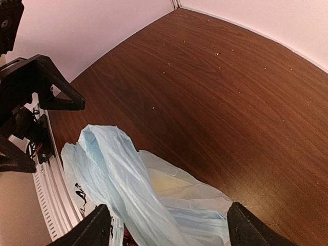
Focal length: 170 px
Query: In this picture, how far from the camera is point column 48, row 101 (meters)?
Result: about 0.178 m
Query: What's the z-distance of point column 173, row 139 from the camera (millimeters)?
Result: about 358 mm
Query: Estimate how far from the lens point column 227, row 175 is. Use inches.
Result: about 11.5 in
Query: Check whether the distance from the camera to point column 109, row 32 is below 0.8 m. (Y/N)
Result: Y
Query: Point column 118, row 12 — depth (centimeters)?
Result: about 57.2 cm
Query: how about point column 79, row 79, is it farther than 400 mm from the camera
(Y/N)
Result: Y
